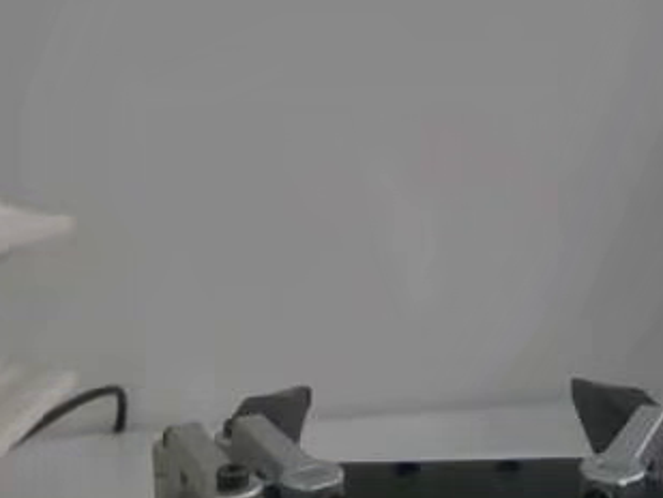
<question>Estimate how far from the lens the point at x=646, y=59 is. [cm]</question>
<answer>53.1 centimetres</answer>
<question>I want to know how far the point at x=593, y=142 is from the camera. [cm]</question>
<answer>53.8 centimetres</answer>
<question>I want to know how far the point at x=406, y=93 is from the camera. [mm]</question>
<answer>531 millimetres</answer>
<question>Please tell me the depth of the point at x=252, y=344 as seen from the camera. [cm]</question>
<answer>55.6 centimetres</answer>
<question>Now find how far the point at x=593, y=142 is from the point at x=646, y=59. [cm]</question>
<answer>7.9 centimetres</answer>
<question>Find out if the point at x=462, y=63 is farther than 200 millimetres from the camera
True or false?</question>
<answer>true</answer>
